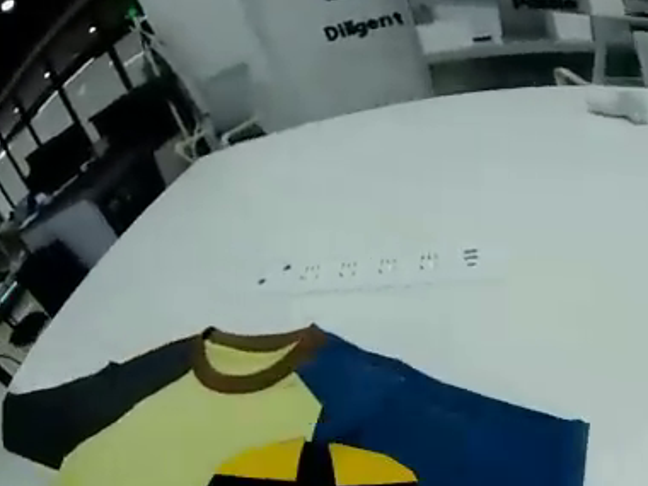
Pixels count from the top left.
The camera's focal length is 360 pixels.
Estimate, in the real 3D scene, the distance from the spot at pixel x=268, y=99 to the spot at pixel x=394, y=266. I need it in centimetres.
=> About 204.1cm apart.
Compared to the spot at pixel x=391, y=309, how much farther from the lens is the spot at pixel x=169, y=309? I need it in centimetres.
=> 11.5cm.
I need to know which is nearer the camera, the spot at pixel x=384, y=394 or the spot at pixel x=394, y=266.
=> The spot at pixel x=384, y=394 is closer.
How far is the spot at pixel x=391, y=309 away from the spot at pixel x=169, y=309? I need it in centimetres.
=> I get 28.4cm.
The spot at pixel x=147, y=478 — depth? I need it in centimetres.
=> It's roughly 22.8cm from the lens.
